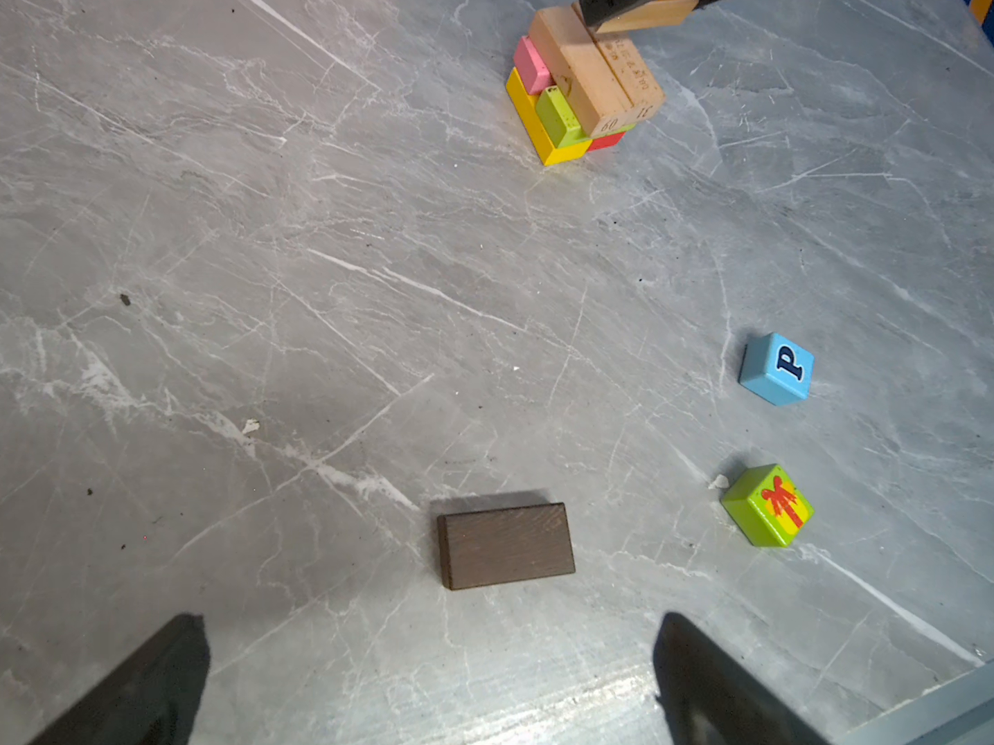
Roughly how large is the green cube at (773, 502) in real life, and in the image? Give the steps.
Physical size: about 3.5 cm
Endpoints: (740, 529), (795, 485)
Size in pixels = sqrt((795 - 740)^2 + (529 - 485)^2) = 70 px
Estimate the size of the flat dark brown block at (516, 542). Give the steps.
Physical size: about 6.2 cm
Endpoints: (438, 553), (569, 535)
Size in pixels = sqrt((569 - 438)^2 + (553 - 535)^2) = 132 px
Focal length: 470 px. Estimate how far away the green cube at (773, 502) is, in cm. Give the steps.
Depth = focal length * physical size / size in pixels = 470 * 3.5 / 70 = 23.5 cm
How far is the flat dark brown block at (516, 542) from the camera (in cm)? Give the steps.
Depth = focal length * physical size / size in pixels = 470 * 6.2 / 132 = 22.1 cm
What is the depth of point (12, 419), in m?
0.20
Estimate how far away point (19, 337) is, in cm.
20.8
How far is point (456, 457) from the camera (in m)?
0.23
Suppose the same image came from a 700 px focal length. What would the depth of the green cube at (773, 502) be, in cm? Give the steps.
Depth = focal length * physical size / size in pixels = 700 * 3.5 / 70 = 35.0 cm
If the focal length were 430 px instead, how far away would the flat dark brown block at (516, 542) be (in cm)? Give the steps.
Depth = focal length * physical size / size in pixels = 430 * 6.2 / 132 = 20.2 cm
